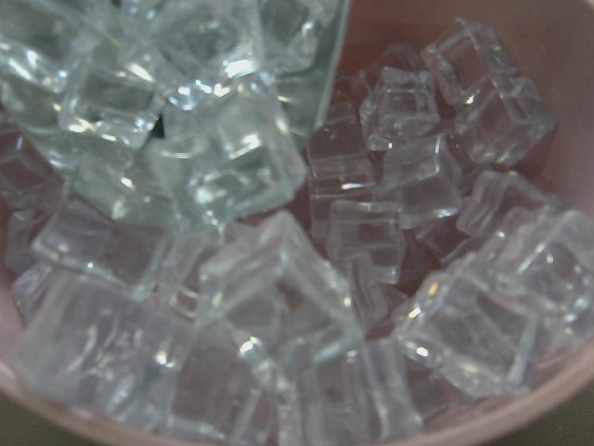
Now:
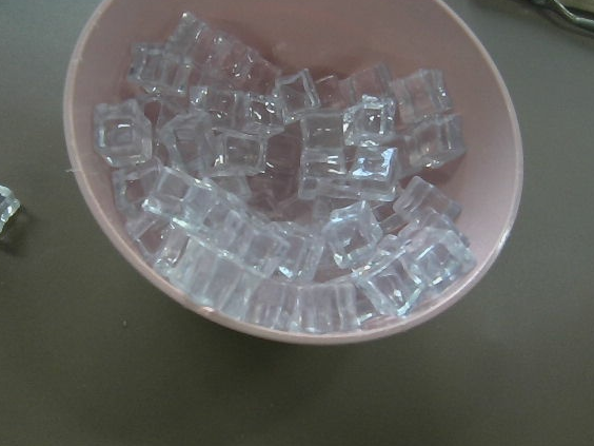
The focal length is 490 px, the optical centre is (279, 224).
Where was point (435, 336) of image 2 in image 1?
[549, 428]
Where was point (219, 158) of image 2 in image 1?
moved
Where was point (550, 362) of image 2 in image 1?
out of view
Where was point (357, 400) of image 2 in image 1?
out of view
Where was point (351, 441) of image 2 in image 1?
out of view
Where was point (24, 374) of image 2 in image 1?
out of view
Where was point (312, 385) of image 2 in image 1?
out of view
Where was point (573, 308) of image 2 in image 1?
out of view
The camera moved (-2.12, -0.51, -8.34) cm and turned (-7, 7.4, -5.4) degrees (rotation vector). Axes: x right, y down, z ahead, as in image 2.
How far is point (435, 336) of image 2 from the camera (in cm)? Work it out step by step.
Same point in image 1: (549, 428)
Lens distortion: small
Without the rotation = (549, 428) rotated by (7, -7.4, 5.4) degrees = (447, 371)
Shift in y = 371 - 336 = 35 px
Pixels from centre = 371 - 224 = 147 px
Depth = (focal length * move down - pixels from centre * move ahead) / shift = (490 * (-0.51) - 147 * (-8.34)) / 35 = (-249.9 - (-1225.98)) / 35 = 976.08 / 35 = 27.9 cm
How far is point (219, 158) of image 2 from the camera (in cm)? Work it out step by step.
Same point in image 1: it moved, so can't triangulate
Depth by eye ~ 24.6 cm
